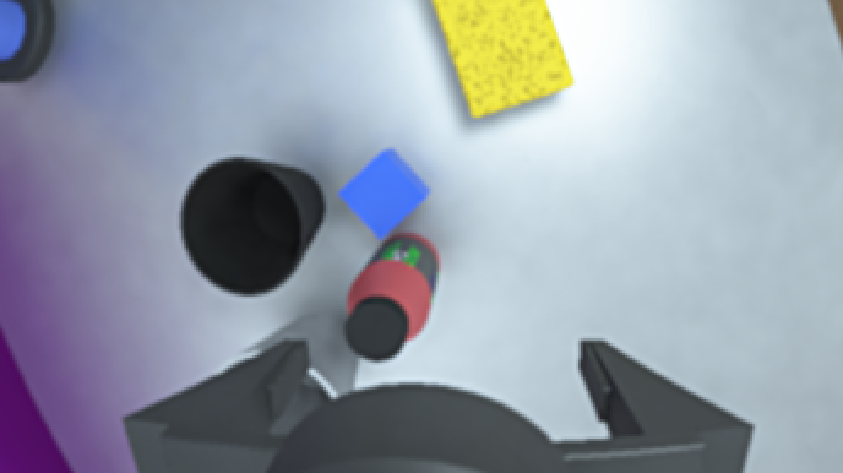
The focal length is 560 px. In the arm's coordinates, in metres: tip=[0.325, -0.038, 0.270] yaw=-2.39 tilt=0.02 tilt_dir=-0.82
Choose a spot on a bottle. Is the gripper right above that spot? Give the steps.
Bottle: pixel (393, 297)
Going straight down, the gripper lands at: (461, 222)
Offset right in the picture ≈ -0.031 m
Offset up in the picture ≈ -0.017 m
Picture right, in the arm's axes = (cos(yaw), sin(yaw)) = (cos(-2.39), sin(-2.39)) = (-0.731, -0.683)
Picture up, in the arm's axes = (-sin(yaw), cos(yaw)) = (0.683, -0.731)
Move = offset right · picture right + offset up · picture up = -0.031 · (-0.731, -0.683) + (-0.017) · (0.683, -0.731) = (0.011, 0.034) m
Goal = tip + move = (0.325, -0.038) + (0.011, 0.034) = (0.336, -0.004) m
Length of the move = √(0.011² + 0.034²) = 0.036 m
Lined up (within 0.02 m)? 0.036 ≥ 0.02, so no
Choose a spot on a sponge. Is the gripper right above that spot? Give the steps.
Sponge: pixel (498, 25)
Going straight down, the gripper lands at: (461, 222)
Offset right in the picture ≈ 0.025 m
Offset up in the picture ≈ 0.126 m
Picture right, in the arm's axes = (cos(yaw), sin(yaw)) = (cos(-2.39), sin(-2.39)) = (-0.731, -0.683)
Picture up, in the arm's axes = (-sin(yaw), cos(yaw)) = (0.683, -0.731)
Move = offset right · picture right + offset up · picture up = 0.025 · (-0.731, -0.683) + 0.126 · (0.683, -0.731) = (0.068, -0.109) m
Goal = tip + move = (0.325, -0.038) + (0.068, -0.109) = (0.393, -0.147) m
Length of the move = √(0.068² + (-0.109)²) = 0.128 m
Lined up (within 0.02 m)? 0.128 ≥ 0.02, so no
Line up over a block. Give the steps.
Block: pixel (385, 192)
Going straight down, the gripper lands at: (461, 222)
Offset right in the picture ≈ -0.045 m
Offset up in the picture ≈ 0.026 m
Picture right, in the arm's axes = (cos(yaw), sin(yaw)) = (cos(-2.39), sin(-2.39)) = (-0.731, -0.683)
Picture up, in the arm's axes = (-sin(yaw), cos(yaw)) = (0.683, -0.731)
Move = offset right · picture right + offset up · picture up = -0.045 · (-0.731, -0.683) + 0.026 · (0.683, -0.731) = (0.051, 0.012) m
Goal = tip + move = (0.325, -0.038) + (0.051, 0.012) = (0.376, -0.026) m
Length of the move = √(0.051² + 0.012²) = 0.052 m
Lined up already (within 0.02 m)? 0.052 ≥ 0.02, so no
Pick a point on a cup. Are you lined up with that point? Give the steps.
Cup: pixel (251, 224)
Going straight down, the gripper lands at: (461, 222)
Offset right in the picture ≈ -0.147 m
Offset up in the picture ≈ 0.003 m
Picture right, in the arm's axes = (cos(yaw), sin(yaw)) = (cos(-2.39), sin(-2.39)) = (-0.731, -0.683)
Picture up, in the arm's axes = (-sin(yaw), cos(yaw)) = (0.683, -0.731)
Move = offset right · picture right + offset up · picture up = -0.147 · (-0.731, -0.683) + 0.003 · (0.683, -0.731) = (0.110, 0.098) m
Goal = tip + move = (0.325, -0.038) + (0.110, 0.098) = (0.435, 0.060) m
Length of the move = √(0.110² + 0.098²) = 0.147 m
Lined up (within 0.02 m)? 0.147 ≥ 0.02, so no
